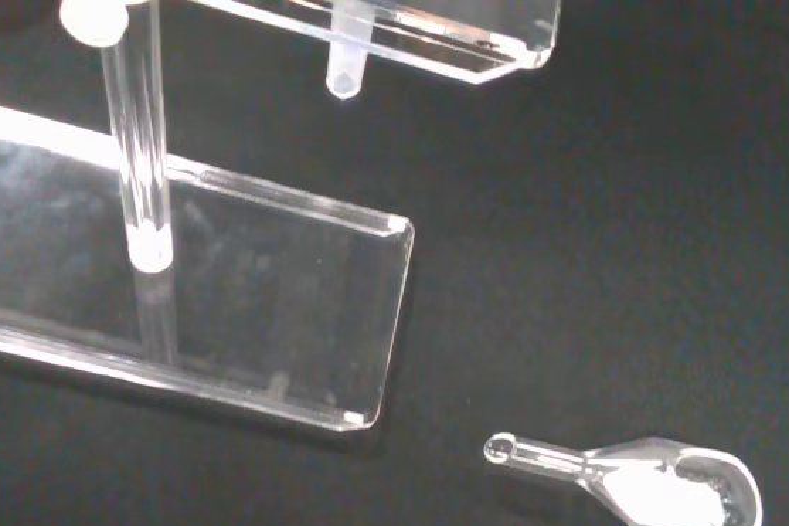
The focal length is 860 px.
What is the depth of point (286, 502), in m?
0.313
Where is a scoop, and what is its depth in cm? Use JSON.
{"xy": [682, 492], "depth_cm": 33.4}
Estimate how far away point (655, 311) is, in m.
0.379
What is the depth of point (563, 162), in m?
0.405
